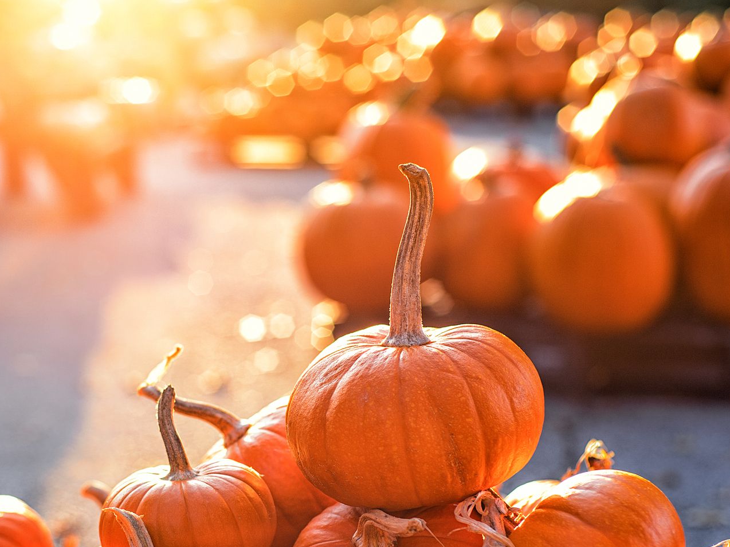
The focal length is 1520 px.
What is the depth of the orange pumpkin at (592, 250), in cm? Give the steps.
Edge pixels: (601, 168), (601, 331)
Actual size ≈ 22.9 cm
Size in pixels = 331 - 168 = 163 px
Distance from the camera = focal length * actual size / size in pixels = 1520 * 22.9 / 163 = 213.5 cm
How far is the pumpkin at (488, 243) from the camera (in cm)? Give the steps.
Edge pixels: (491, 177), (475, 308)
Actual size ≈ 36.1 cm
Size in pixels = sqrt((491 - 475)^2 + (308 - 177)^2) = 132 px
Distance from the camera = focal length * actual size / size in pixels = 1520 * 36.1 / 132 = 415.7 cm
